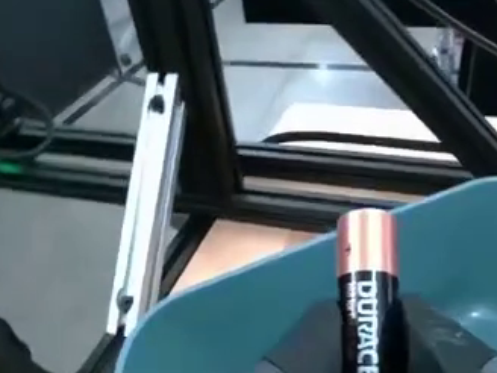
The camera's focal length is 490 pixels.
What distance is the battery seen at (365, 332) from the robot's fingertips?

0.018 m

